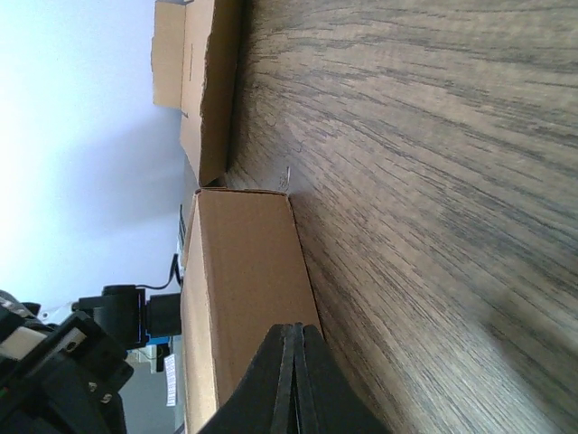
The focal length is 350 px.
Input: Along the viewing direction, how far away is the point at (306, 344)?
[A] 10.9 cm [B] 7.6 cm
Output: B
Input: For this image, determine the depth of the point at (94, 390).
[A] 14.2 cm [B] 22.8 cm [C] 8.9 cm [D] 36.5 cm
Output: B
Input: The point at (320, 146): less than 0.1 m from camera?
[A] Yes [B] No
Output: B
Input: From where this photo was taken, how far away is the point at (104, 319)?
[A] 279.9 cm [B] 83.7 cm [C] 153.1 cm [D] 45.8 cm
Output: D
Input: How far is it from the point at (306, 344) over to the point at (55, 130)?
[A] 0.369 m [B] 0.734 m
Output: B
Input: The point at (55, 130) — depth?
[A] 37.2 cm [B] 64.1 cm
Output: B
